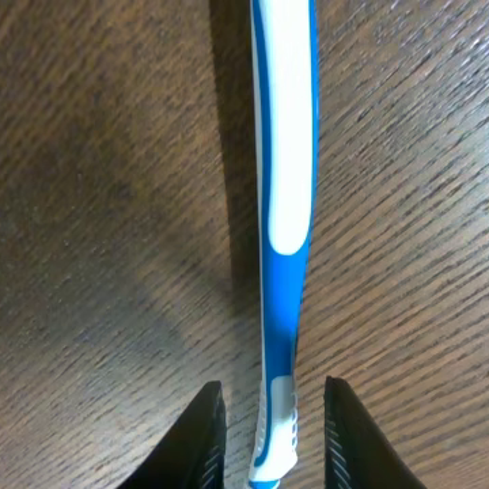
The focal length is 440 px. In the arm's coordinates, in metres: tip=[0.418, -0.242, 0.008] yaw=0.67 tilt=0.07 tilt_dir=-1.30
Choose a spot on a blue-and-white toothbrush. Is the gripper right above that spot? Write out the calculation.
Blue-and-white toothbrush: pixel (281, 204)
Where the gripper would land: (263, 396)
Gap right in the picture ≈ 0.004 m
Gap up in the picture ≈ 0.045 m
Picture right, in the arm's axes = (cos(yaw), sin(yaw)) = (cos(0.67), sin(0.67)) = (0.784, 0.621)
Picture up, in the arm's axes = (-sin(yaw), cos(yaw)) = (-0.621, 0.784)
Move = gap right · picture right + gap up · picture up = 0.004 · (0.784, 0.621) + 0.045 · (-0.621, 0.784) = (-0.025, 0.038) m
New position = tip + move = (0.418, -0.242) + (-0.025, 0.038) = (0.393, -0.204) m
Distance to move = √((-0.025)² + 0.038²) = 0.045 m
Lined up (within 0.02 m)? 0.045 ≥ 0.02, so no
